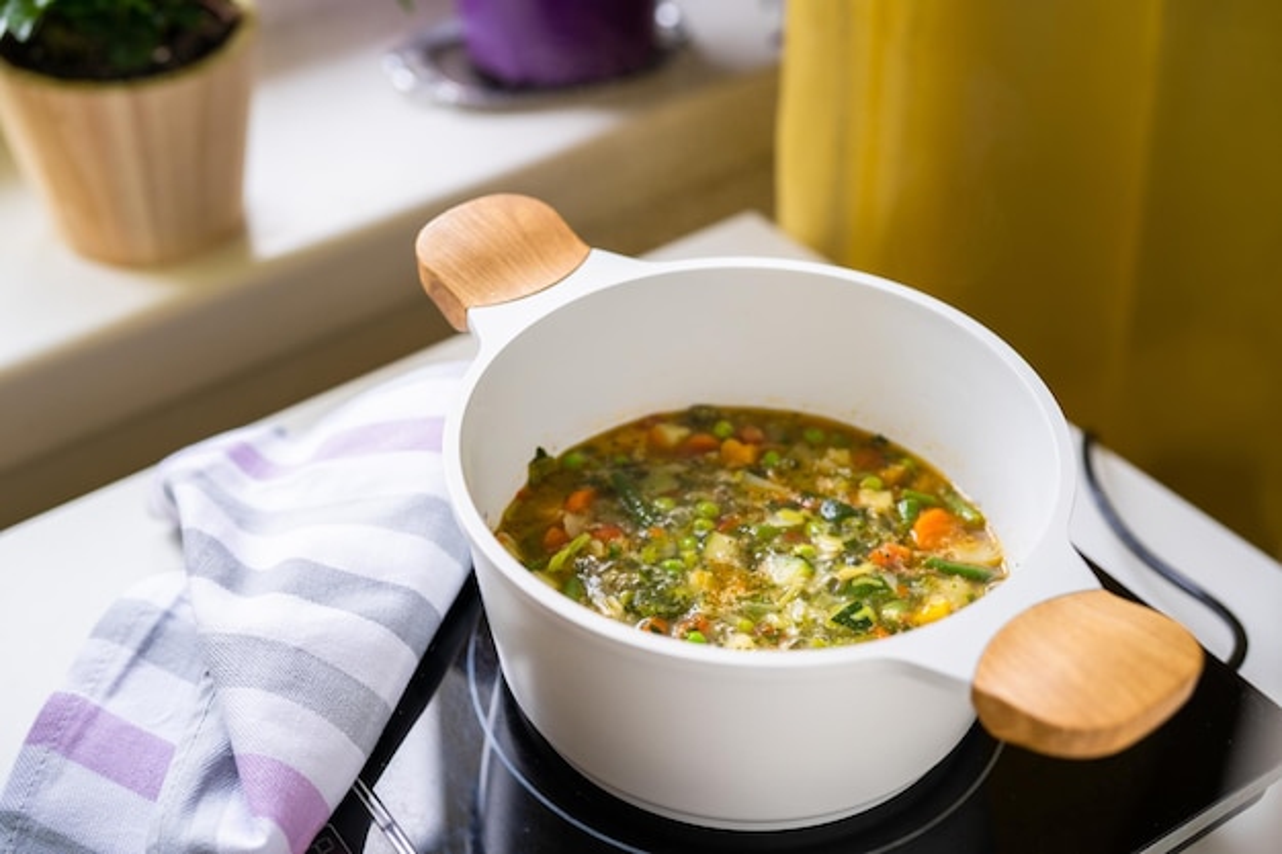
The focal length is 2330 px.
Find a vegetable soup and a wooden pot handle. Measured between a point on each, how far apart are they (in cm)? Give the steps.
Vegetable soup: at (750, 529), depth ≈ 97.2 cm
Wooden pot handle: at (1084, 674), depth ≈ 78.4 cm
Difference in the image plane ≈ 11.1 cm
Depth difference = 97.2 - 78.4 = 18.8 cm
Straight-line distance = sqrt(difference in the image plane^2 + depth difference^2) = sqrt(11.1^2 + 18.8^2) = 21.8 cm
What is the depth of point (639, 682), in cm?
82.5
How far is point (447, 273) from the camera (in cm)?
97.2
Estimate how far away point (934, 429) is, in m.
1.004
